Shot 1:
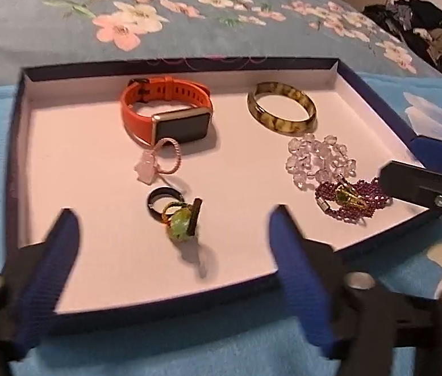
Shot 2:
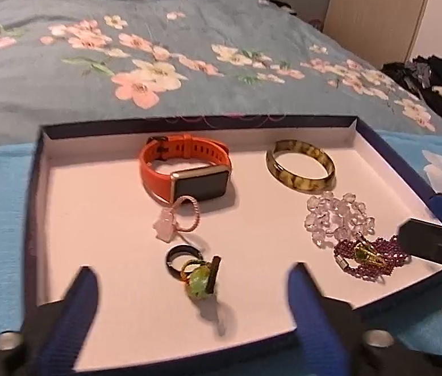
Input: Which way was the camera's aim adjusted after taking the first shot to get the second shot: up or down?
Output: up
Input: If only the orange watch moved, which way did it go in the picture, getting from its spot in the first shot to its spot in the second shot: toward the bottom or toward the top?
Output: toward the bottom
